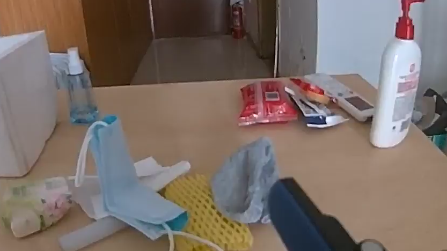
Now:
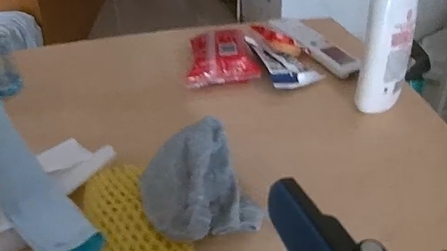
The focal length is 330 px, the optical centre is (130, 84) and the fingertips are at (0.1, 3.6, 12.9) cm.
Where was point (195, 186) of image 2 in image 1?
[253, 183]
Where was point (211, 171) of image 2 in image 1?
[263, 176]
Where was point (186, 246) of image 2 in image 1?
[244, 227]
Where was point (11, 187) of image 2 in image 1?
[114, 184]
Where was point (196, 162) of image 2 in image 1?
[253, 167]
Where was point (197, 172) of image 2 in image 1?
[254, 174]
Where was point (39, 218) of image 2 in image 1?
[137, 204]
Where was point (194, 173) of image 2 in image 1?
[252, 175]
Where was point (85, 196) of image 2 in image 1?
[167, 193]
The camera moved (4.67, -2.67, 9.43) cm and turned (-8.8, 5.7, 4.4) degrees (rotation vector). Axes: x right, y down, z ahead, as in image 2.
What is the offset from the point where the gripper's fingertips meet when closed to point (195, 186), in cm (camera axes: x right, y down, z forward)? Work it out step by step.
In image 1: (253, 183)
Lens distortion: too large to triangulate
Depth by eye ≈ 19.7 cm
Right of the camera ≈ 4.1 cm
Down from the camera ≈ 6.4 cm
Offset = (right, down, depth) - fingertips = (4.1, 6.4, 19.7) - (0.1, 3.6, 12.9) = (4.0, 2.8, 6.8) cm
Between the fingers? no
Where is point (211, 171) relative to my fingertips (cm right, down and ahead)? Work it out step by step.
In image 1: (263, 176)
Lens distortion: large, but it has little effect on this depth
With the camera's turn undone = (263, 176) rotated by (8.8, -5.7, -4.4) degrees = (227, 113)
Shift in y = 113 - 171 = -58 px
Pixels from centre = 113 - 84 = 29 px
Depth = (focal length * move down - pixels from centre * move ahead) / shift = (330 * (-2.67) - 29 * 9.43) / (-58) = (-881.1 - 273.47) / (-58) = -1154.57 / (-58) = 19.9 cm
Right of the camera ≈ 5.1 cm
Down from the camera ≈ 5.5 cm
Offset = (right, down, depth) - fingertips = (5.1, 5.5, 19.9) - (0.1, 3.6, 12.9) = (5.0, 1.9, 7.0) cm
Between the fingers? no
